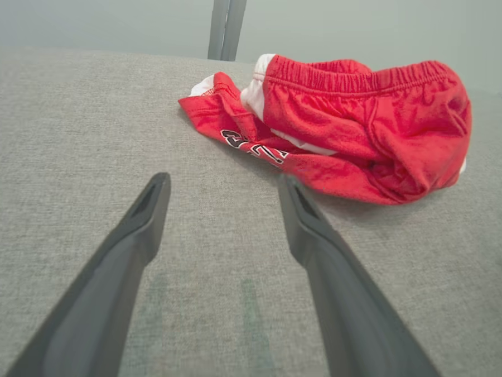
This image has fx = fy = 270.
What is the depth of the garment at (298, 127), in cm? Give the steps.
Actual size ≈ 19.2 cm
Edge pixels: (192, 123), (470, 136)
Apparent size = √((470 − 192)² + (136 − 123)²) = 278 px
Distance from the camera = focal length × actual size / apparent size = 270 × 19.2 / 278 = 18.6 cm
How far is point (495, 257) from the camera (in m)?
0.183
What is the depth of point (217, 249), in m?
0.156
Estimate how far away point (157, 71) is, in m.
0.313
